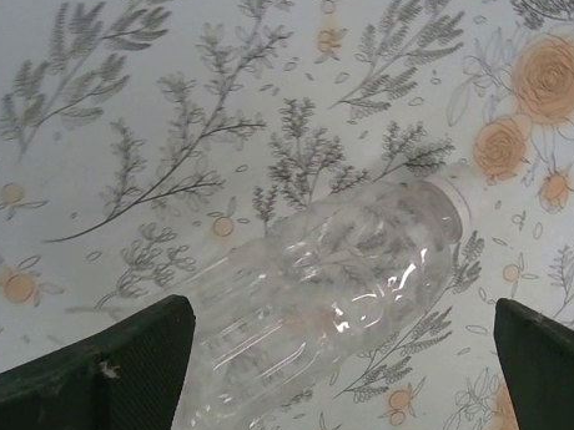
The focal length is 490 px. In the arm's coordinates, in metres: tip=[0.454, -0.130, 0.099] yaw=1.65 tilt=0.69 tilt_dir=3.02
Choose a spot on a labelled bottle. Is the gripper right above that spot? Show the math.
Labelled bottle: pixel (312, 294)
Going straight down, the gripper lands at: (312, 250)
Offset right in the image ≈ -0.001 m
Offset up in the image ≈ -0.022 m
Image right, in the arm's axes = (cos(yaw), sin(yaw)) = (cos(1.65), sin(1.65)) = (-0.079, 0.997)
Image up, in the arm's axes = (-sin(yaw), cos(yaw)) = (-0.997, -0.079)
Move = offset right × image right + offset up × image up = -0.001 × (-0.079, 0.997) + (-0.022) × (-0.997, -0.079) = (0.022, 0.001) m
Target = tip + move = (0.454, -0.130) + (0.022, 0.001) = (0.476, -0.129) m
Distance to move = √(0.022² + 0.001²) = 0.022 m
Lined up (within 0.02 m)? 0.022 ≥ 0.02, so no
